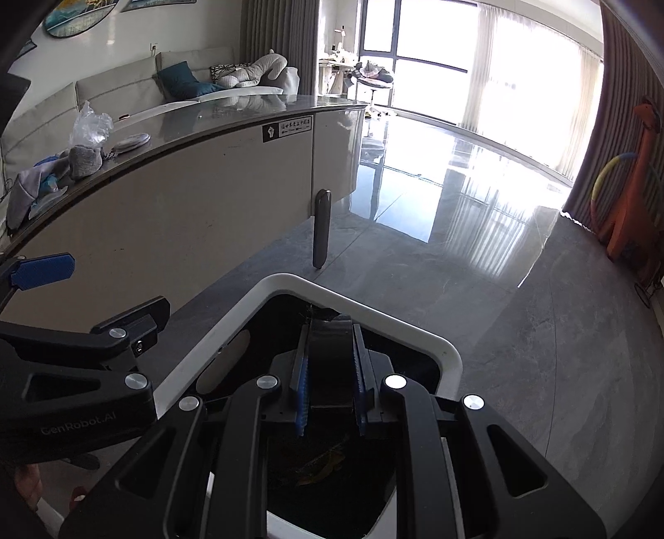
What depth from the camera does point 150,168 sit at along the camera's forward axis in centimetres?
22.0

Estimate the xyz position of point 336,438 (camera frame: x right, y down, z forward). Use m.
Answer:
(0.008, 0.236, 0.308)

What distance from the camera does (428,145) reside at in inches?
75.41

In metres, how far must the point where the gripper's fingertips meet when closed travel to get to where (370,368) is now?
0.046

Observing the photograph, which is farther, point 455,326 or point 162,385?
point 455,326

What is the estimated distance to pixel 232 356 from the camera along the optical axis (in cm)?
21.6

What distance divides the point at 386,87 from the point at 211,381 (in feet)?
11.672

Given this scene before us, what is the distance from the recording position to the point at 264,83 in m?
1.624

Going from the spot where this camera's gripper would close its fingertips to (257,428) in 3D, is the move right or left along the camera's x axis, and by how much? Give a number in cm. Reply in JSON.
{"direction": "left", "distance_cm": 2.0}

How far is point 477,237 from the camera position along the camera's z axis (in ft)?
2.776

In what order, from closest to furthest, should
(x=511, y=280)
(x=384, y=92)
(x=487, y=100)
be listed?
(x=511, y=280)
(x=487, y=100)
(x=384, y=92)

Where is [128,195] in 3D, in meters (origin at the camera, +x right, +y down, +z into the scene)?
(-0.229, -0.087, 0.210)

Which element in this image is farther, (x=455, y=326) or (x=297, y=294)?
(x=455, y=326)

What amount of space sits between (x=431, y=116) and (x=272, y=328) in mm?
3878

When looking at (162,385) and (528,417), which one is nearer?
(162,385)

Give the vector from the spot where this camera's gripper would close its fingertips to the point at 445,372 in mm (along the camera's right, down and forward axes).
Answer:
(85, 39, 39)

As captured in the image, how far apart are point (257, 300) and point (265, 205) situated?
244 mm

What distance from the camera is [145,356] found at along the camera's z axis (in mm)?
433

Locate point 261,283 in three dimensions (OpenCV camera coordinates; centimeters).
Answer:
(-6.6, 1.0, 23.5)

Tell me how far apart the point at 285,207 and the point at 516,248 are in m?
0.899

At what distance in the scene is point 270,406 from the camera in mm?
66

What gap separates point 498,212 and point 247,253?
1.197m

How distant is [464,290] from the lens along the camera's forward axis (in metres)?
0.634

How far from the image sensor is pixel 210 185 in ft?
1.009

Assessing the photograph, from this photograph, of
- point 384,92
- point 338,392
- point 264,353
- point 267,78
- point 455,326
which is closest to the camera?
point 338,392

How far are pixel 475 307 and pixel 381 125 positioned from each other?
243.0 cm

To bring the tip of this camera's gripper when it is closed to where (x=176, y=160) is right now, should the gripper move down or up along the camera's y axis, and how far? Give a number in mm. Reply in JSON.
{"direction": "up", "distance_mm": 172}
